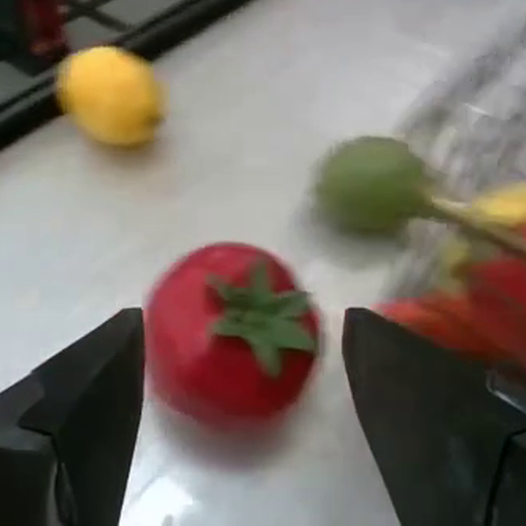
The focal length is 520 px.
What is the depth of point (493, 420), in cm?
6.1
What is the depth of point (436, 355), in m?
0.080
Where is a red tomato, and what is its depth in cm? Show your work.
Pixel: (232, 324)
Edge pixels: (232, 243), (232, 423)
Span in the image = 423 - 243 = 180 px
Actual span ≈ 6.1 cm
Depth = focal length * actual span / span in the image = 520 * 6.1 / 180 = 17.6 cm
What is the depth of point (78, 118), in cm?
29.6
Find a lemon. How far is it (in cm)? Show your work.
Pixel: (108, 91)
Edge pixels: (91, 136), (129, 52)
Span in the image = sqrt((129 - 91)^2 + (136 - 52)^2) = 92 px
Actual span ≈ 5.2 cm
Depth = focal length * actual span / span in the image = 520 * 5.2 / 92 = 29.4 cm
